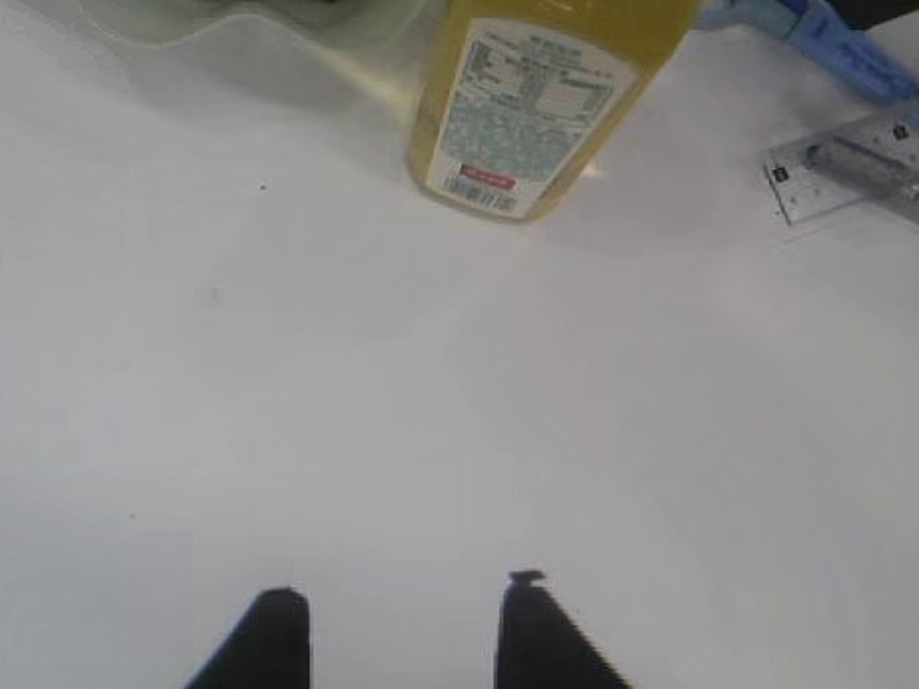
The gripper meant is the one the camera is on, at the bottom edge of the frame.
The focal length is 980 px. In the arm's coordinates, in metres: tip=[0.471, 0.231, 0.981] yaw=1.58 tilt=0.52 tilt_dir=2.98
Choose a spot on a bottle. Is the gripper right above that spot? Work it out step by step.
Bottle: pixel (544, 74)
Spot straight below the gripper: (333, 585)
Gap right in the picture ≈ 0.046 m
Gap up in the picture ≈ 0.132 m
Picture right, in the arm's axes = (cos(yaw), sin(yaw)) = (cos(1.58), sin(1.58)) = (-0.009, 1.000)
Picture up, in the arm's axes = (-sin(yaw), cos(yaw)) = (-1.000, -0.009)
Move = gap right * picture right + gap up * picture up = 0.046 * (-0.009, 1.000) + 0.132 * (-1.000, -0.009) = (-0.132, 0.045) m
Goal = tip + move = (0.471, 0.231) + (-0.132, 0.045) = (0.339, 0.276) m
Distance to move = sqrt((-0.132)^2 + 0.045^2) = 0.139 m
Lined up (within 0.02 m)? 0.139 >= 0.02, so no
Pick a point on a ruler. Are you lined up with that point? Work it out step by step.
Ruler: pixel (896, 146)
Spot straight below the gripper: (333, 585)
Gap right in the picture ≈ 0.209 m
Gap up in the picture ≈ 0.165 m
Picture right, in the arm's axes = (cos(yaw), sin(yaw)) = (cos(1.58), sin(1.58)) = (-0.009, 1.000)
Picture up, in the arm's axes = (-sin(yaw), cos(yaw)) = (-1.000, -0.009)
Move = gap right * picture right + gap up * picture up = 0.209 * (-0.009, 1.000) + 0.165 * (-1.000, -0.009) = (-0.167, 0.208) m
Goal = tip + move = (0.471, 0.231) + (-0.167, 0.208) = (0.304, 0.439) m
Distance to move = sqrt((-0.167)^2 + 0.208^2) = 0.267 m
Lined up (within 0.02 m)? 0.267 >= 0.02, so no
